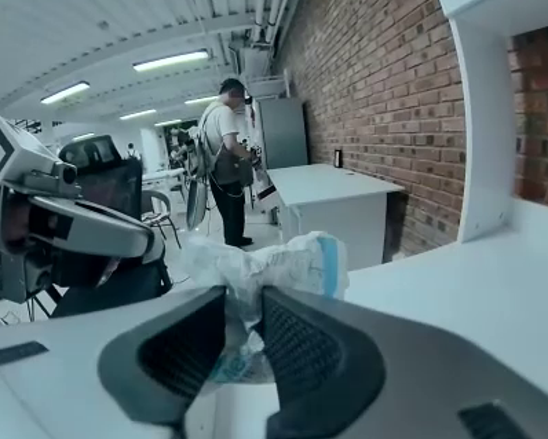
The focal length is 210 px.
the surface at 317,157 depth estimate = 218.2 centimeters
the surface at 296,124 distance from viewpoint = 221.8 centimeters
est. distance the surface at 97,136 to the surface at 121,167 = 21.9 centimeters
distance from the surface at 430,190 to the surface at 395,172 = 25.2 centimeters
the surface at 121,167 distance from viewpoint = 86.1 centimeters
